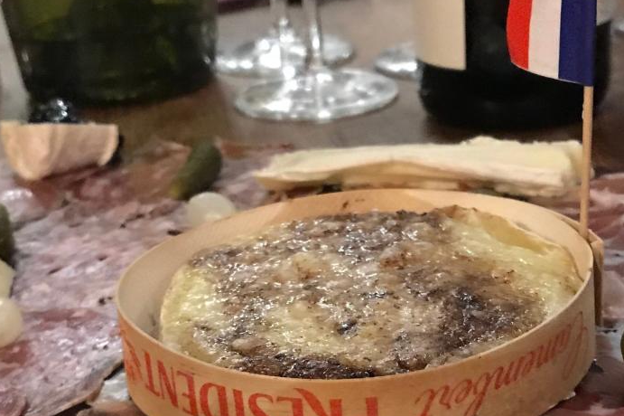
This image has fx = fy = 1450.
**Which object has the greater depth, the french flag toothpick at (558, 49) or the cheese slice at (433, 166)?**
The cheese slice

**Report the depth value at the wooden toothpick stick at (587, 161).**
364 mm

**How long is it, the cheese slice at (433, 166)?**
98 mm

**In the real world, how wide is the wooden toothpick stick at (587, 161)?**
2 mm

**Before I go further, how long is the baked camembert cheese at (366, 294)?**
101 mm

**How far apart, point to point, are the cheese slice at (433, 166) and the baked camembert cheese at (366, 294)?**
85 mm

